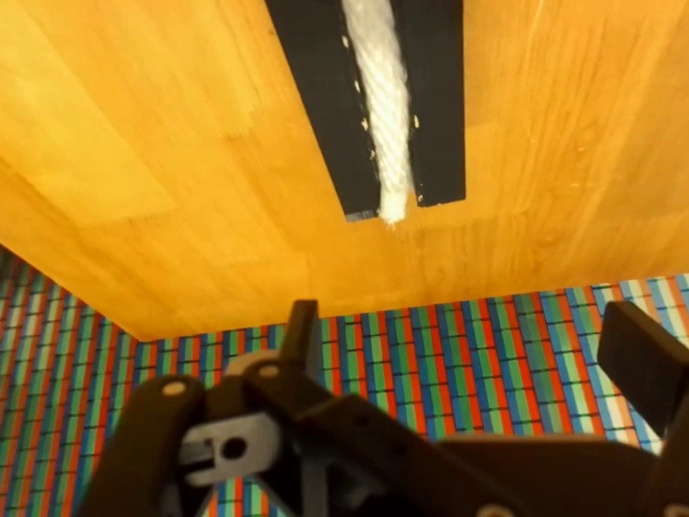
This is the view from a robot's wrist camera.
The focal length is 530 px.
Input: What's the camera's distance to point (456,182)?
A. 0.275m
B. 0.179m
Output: A
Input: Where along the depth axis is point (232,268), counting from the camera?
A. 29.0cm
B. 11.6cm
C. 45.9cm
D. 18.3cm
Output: C
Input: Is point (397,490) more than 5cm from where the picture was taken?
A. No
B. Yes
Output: B
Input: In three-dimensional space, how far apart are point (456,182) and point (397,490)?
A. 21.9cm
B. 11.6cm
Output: A
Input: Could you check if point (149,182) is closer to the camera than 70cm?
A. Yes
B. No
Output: A
